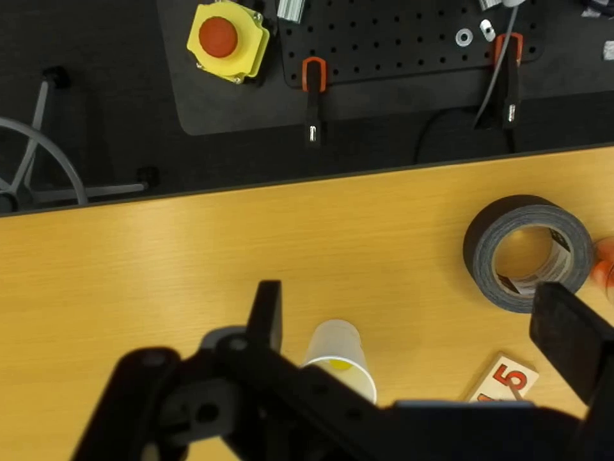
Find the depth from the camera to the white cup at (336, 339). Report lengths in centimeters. 51.0cm
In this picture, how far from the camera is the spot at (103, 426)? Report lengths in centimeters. 8.8cm
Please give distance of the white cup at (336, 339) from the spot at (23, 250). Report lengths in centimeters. 40.7cm
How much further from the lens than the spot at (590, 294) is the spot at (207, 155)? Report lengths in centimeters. 104.9cm
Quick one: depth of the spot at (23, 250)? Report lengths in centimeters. 59.7cm
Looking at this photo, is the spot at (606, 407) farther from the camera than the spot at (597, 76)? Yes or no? No
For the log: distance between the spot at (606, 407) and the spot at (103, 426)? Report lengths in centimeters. 9.3cm
